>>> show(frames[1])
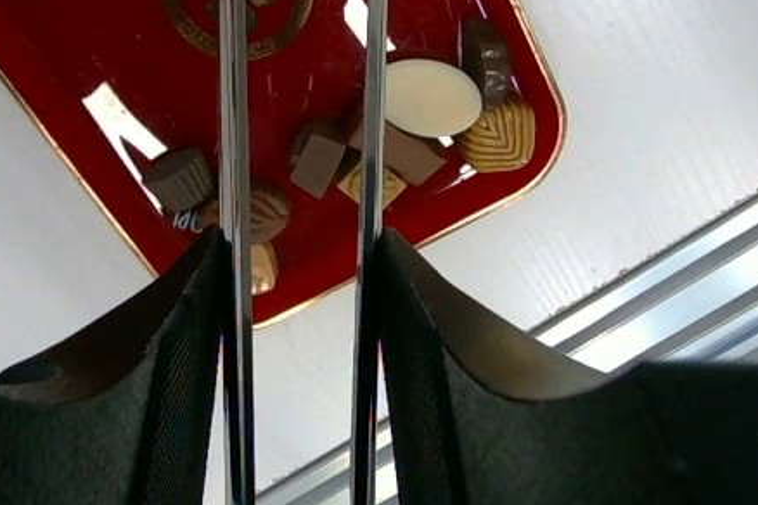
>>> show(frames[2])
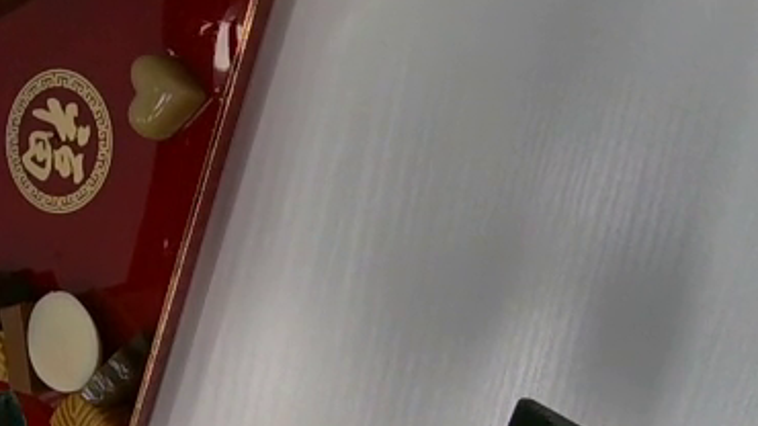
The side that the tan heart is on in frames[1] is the right.
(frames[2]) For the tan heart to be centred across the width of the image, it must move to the right.
